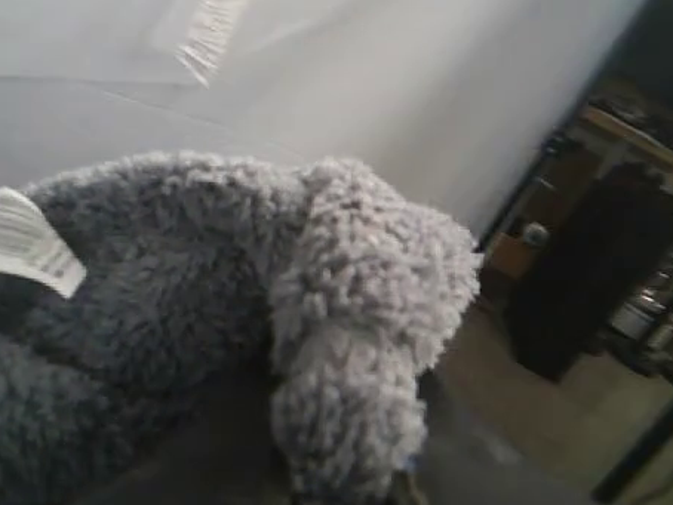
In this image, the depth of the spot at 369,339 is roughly 8.5 centimetres.
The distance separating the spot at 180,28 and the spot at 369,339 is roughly 91.4 centimetres.
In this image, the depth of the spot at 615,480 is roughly 128.6 centimetres.
